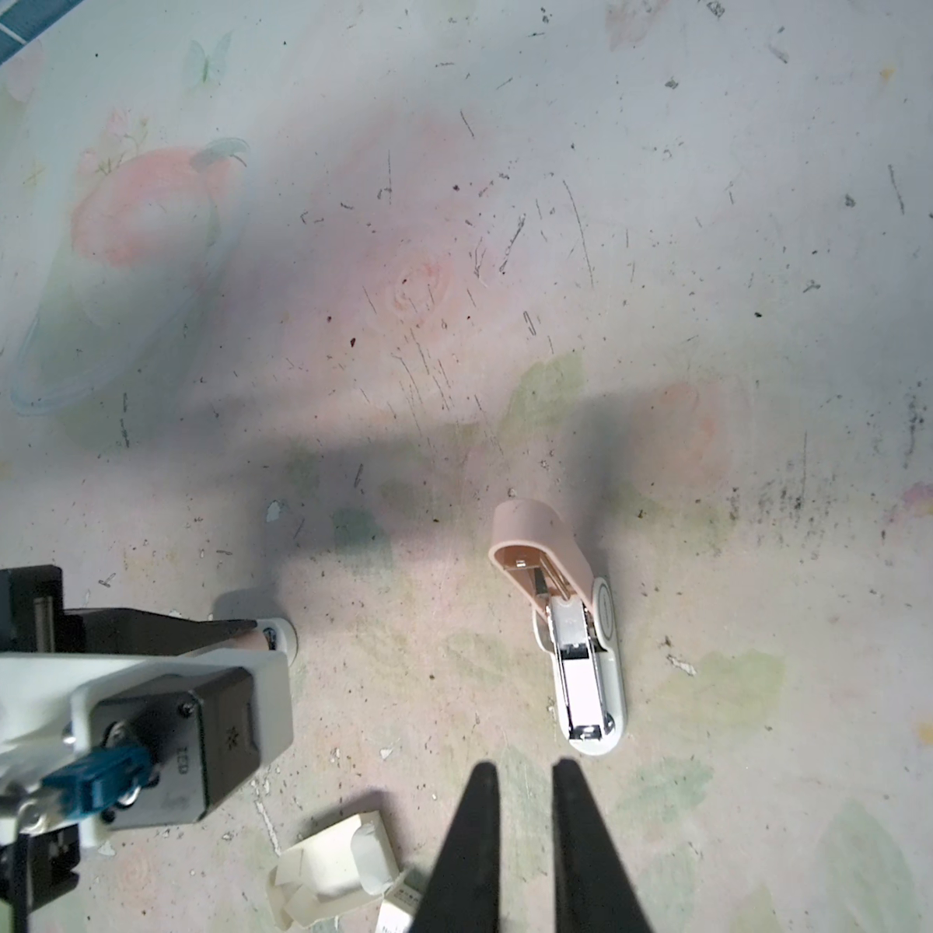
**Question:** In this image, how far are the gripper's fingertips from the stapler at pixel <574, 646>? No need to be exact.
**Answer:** 12 cm.

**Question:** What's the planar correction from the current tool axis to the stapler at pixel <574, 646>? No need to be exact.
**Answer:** Right: 2 cm; down: 6 cm.

